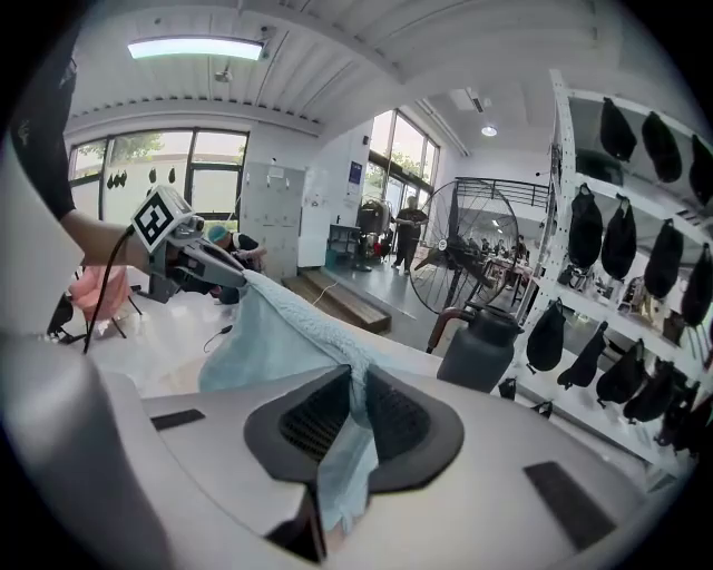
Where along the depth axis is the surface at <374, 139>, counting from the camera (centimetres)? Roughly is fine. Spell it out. three hundred forty-nine centimetres
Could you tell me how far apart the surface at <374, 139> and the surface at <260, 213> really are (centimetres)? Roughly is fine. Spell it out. three hundred forty-three centimetres
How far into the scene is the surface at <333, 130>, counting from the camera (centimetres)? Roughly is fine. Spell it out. two hundred thirty-eight centimetres
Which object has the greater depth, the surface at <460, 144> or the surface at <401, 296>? the surface at <460, 144>
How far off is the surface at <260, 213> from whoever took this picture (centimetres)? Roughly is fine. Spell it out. two hundred seventeen centimetres
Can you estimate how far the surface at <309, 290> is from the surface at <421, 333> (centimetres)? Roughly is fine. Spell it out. one hundred sixty-one centimetres
